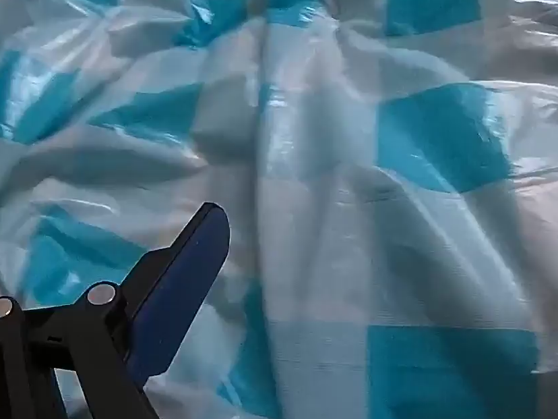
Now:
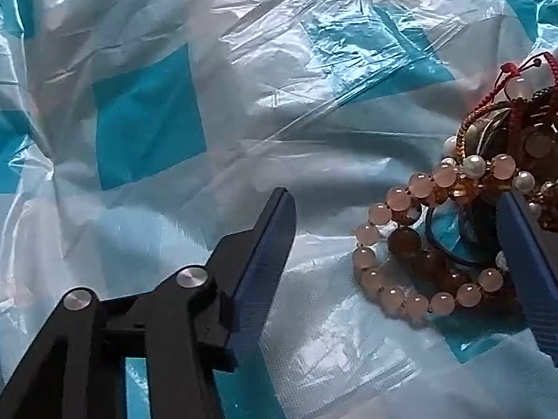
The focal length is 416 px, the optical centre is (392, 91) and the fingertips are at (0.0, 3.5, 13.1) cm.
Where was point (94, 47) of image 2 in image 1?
out of view
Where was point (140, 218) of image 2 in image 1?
[419, 56]
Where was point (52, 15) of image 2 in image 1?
out of view
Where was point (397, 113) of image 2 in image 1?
out of view
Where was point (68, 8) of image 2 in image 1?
out of view
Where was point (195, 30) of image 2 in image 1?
out of view
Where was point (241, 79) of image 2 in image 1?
out of view
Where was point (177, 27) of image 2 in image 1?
out of view
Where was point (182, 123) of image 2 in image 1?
[461, 2]
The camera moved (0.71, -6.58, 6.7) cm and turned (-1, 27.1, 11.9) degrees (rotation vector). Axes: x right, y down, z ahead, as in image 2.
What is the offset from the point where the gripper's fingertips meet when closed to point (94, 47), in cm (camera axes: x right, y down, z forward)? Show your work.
In image 1: out of view, so can't triangulate
Depth ≈ 17.1 cm
Right of the camera ≈ -15.2 cm
Down from the camera ≈ -2.2 cm
From the fingertips = (right, down, depth) - fingertips = (-15.2, -2.2, 17.1) - (0.0, 3.5, 13.1) = (-15.2, -5.7, 4.0) cm
Between the fingers? no
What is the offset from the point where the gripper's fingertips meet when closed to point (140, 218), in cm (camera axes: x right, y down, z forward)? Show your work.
In image 1: (419, 56)
Lens distortion: too large to triangulate
Depth ≈ 13.7 cm
Right of the camera ≈ -10.0 cm
Down from the camera ≈ 5.1 cm
From the fingertips = (right, down, depth) - fingertips = (-10.0, 5.1, 13.7) - (0.0, 3.5, 13.1) = (-10.0, 1.6, 0.6) cm
Between the fingers? no
